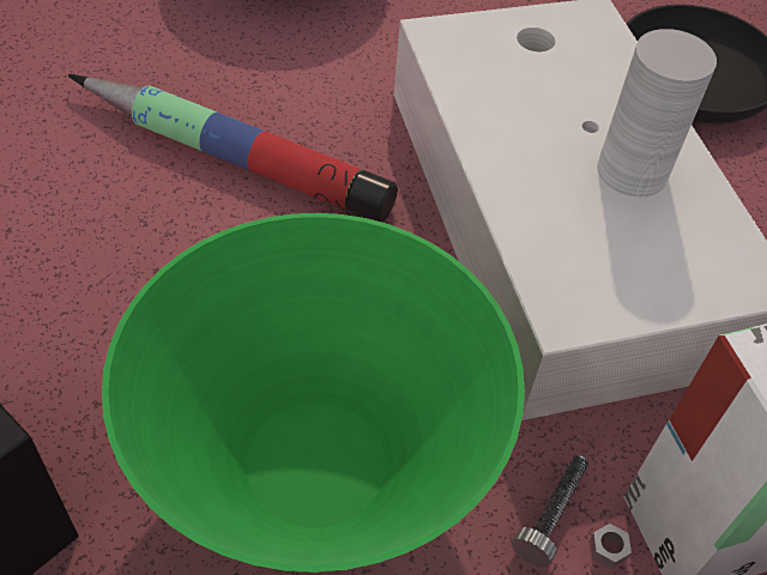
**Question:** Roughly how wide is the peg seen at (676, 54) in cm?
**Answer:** 2.3 centimeters

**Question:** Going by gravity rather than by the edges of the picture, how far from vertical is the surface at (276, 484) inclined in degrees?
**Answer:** 90 deg

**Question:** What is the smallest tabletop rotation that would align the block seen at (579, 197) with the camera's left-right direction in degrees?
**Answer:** 76 deg

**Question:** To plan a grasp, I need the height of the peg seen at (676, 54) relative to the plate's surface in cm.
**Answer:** 4.7 centimeters

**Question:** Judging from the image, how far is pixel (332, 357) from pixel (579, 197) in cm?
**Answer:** 9.2 centimeters

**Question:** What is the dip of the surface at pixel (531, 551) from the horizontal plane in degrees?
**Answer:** 90 deg

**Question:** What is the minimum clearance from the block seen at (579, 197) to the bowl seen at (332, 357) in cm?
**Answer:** 1.8 centimeters

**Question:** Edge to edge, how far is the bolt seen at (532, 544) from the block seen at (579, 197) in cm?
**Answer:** 1.8 centimeters

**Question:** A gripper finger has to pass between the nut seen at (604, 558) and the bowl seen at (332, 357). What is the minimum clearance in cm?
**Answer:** 4.7 centimeters

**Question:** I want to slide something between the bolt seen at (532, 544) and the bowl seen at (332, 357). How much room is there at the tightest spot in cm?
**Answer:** 2.8 centimeters

